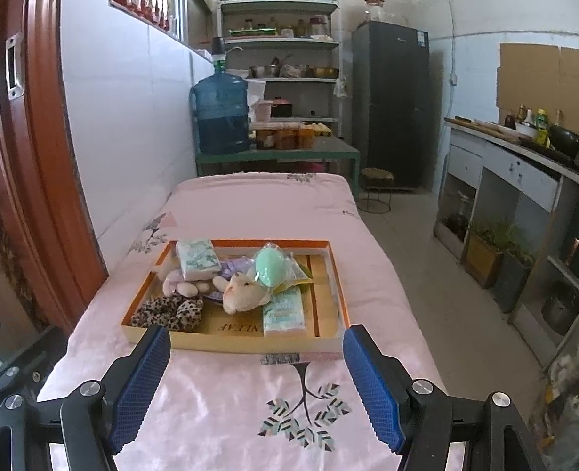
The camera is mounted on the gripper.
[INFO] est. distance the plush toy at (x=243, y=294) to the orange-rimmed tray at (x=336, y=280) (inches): 6.1
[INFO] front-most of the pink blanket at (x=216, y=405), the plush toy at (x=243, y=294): pink blanket
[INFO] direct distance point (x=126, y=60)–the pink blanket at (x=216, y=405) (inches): 29.2
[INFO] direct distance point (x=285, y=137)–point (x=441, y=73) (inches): 70.5
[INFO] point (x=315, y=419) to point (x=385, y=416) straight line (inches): 9.3
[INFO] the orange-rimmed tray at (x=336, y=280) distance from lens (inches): 17.4
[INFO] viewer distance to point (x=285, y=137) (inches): 54.2
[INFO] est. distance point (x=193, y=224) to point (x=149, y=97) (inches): 16.8
